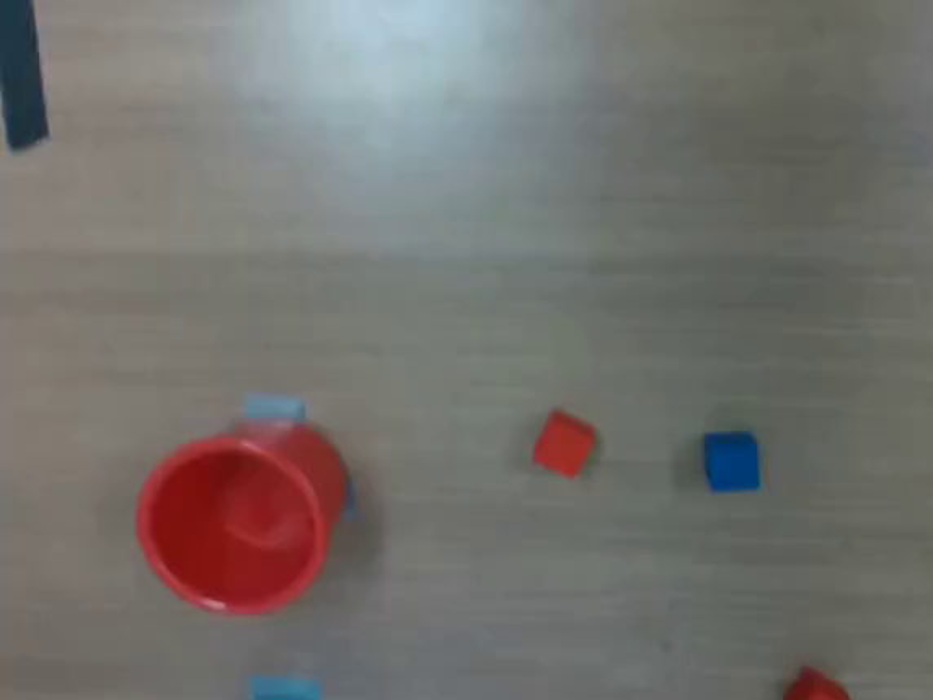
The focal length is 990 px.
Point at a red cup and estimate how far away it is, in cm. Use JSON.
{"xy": [240, 506], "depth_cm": 56.6}
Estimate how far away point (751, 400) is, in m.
0.535
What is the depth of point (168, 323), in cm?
54.8
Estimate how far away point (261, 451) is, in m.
0.480
